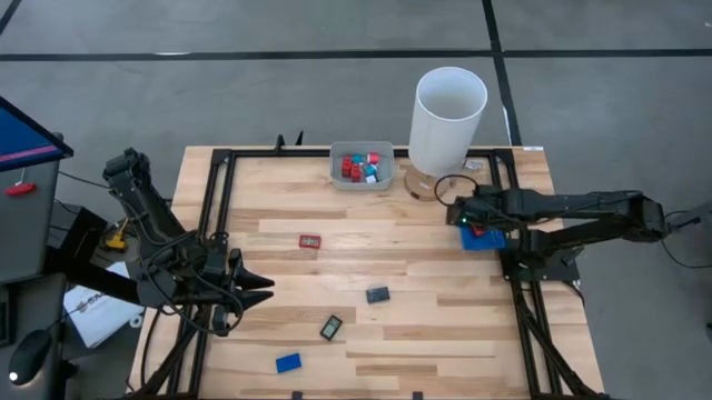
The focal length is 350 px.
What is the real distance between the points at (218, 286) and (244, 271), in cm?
5.6
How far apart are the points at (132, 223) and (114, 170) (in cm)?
15.6
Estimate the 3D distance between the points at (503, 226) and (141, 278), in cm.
69.8
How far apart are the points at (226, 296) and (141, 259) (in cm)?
18.1
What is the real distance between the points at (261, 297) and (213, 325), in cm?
10.2
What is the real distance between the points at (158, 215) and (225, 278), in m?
0.286
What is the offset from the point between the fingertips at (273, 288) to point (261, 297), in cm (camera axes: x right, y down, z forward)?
-1.7, 1.2, -2.0
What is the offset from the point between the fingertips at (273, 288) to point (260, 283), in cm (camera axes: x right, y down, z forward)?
-2.7, -0.6, 1.1
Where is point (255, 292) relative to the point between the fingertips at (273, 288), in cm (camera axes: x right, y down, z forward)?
-2.9, 0.3, -2.3
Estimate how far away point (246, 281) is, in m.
0.708
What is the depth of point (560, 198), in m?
0.718
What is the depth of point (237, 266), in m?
0.734
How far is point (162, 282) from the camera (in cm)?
59.1
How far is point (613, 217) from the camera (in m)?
0.674
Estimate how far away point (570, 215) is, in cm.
70.9
